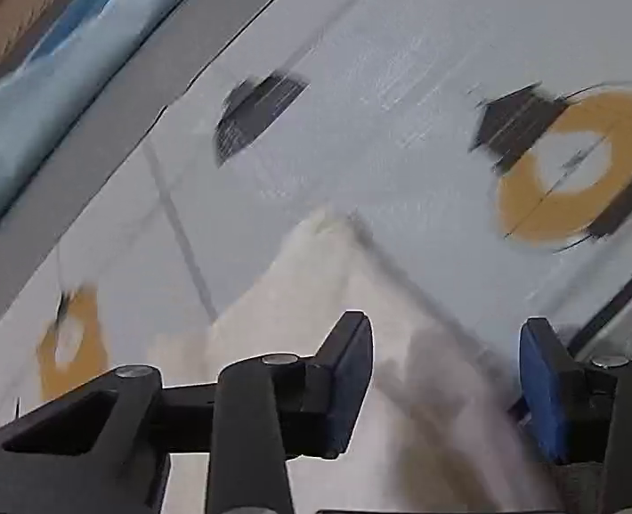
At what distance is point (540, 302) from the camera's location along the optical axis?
6.94 inches

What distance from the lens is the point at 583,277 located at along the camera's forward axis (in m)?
0.170

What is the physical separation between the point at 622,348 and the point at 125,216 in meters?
0.307

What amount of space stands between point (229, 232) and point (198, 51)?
0.672 ft

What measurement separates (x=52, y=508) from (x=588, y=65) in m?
0.206

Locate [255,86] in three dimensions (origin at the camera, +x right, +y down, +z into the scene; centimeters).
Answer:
(-3.5, -9.2, 35.8)

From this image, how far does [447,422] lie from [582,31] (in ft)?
0.485

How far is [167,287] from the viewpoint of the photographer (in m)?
0.315

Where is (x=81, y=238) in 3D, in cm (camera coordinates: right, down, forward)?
(-15.5, -0.9, 42.2)

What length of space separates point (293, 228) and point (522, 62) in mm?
109

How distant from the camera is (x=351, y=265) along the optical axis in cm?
21.5

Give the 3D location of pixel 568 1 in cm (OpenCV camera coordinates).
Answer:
(9.4, -9.6, 22.6)

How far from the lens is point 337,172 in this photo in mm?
268

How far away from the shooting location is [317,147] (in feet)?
0.941

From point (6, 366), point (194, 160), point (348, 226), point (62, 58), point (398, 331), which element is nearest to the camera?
point (398, 331)

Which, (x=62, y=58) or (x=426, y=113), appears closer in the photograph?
(x=426, y=113)

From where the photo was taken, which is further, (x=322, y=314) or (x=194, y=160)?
(x=194, y=160)

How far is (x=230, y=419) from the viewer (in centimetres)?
8.3

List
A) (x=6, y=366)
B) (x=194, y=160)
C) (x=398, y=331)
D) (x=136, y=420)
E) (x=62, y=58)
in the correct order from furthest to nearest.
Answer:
(x=62, y=58) > (x=6, y=366) > (x=194, y=160) > (x=398, y=331) > (x=136, y=420)

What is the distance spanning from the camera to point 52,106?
1.861ft

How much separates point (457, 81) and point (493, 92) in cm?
2.1

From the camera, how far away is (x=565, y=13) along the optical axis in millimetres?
224

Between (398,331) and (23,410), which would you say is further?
(23,410)
